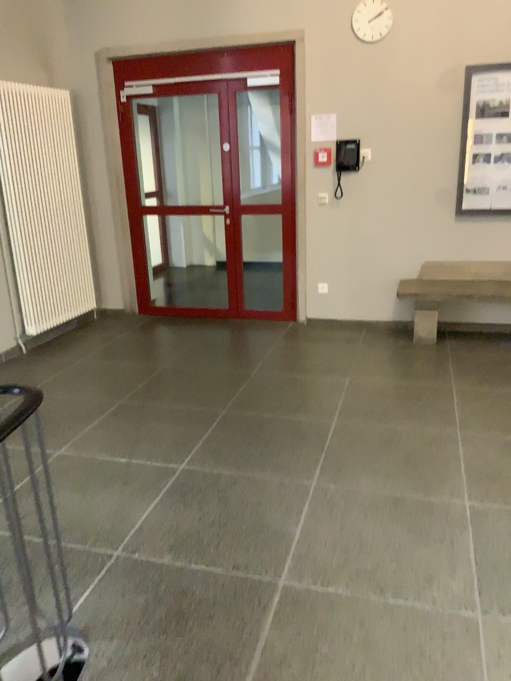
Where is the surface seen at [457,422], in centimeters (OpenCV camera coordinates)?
(118, 52, 329)

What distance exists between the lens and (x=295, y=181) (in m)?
4.94

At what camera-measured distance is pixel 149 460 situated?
2.99 meters

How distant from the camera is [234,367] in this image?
4312 millimetres

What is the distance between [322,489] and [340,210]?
114 inches

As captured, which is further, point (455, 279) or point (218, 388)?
point (455, 279)

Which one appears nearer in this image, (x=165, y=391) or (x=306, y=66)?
(x=165, y=391)

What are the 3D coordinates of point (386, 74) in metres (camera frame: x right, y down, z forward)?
(1.05, -2.06, 4.52)

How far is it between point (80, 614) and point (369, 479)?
1.42 metres

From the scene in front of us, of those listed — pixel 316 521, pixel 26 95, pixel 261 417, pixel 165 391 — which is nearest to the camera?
pixel 316 521

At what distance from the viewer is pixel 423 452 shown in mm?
2975

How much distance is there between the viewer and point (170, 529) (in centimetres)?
243

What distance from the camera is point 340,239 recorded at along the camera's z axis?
4977 millimetres

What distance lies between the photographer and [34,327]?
482 cm

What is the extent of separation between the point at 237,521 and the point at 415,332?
2644 millimetres

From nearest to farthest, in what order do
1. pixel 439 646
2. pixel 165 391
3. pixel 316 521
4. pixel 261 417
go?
pixel 439 646
pixel 316 521
pixel 261 417
pixel 165 391

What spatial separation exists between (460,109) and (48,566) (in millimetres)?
4234

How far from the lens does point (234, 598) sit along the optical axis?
2033mm

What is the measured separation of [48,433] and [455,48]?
13.1ft

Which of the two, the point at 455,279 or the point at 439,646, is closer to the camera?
the point at 439,646

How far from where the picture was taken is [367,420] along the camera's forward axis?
11.0 ft

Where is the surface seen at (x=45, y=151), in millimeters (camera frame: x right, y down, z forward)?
(-1784, -1548, 4848)

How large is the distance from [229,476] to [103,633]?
1032mm
